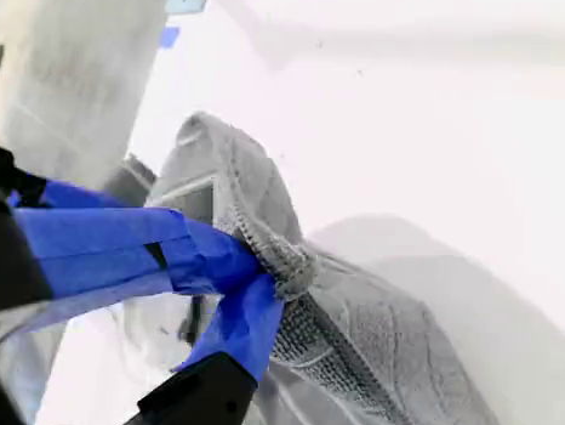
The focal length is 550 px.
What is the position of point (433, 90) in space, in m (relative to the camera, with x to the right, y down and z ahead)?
(0.082, -0.066, 0.293)

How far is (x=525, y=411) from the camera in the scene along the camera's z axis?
228 mm

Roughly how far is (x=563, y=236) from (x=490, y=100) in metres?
0.078

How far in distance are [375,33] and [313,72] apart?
0.050 m

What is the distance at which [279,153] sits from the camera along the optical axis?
370mm

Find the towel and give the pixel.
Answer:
(378,350)

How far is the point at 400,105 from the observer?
30.6cm

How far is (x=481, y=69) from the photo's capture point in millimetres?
275

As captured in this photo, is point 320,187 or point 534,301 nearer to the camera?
point 534,301

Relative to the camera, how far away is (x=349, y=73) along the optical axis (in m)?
0.339

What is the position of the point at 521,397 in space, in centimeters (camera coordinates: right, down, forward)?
(10.3, 8.0, 23.0)

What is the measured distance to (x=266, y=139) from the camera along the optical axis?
384 millimetres

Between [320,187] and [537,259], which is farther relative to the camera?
[320,187]

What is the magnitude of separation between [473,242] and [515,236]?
2.1 cm

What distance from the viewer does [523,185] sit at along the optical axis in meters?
0.247

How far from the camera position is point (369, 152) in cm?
31.6
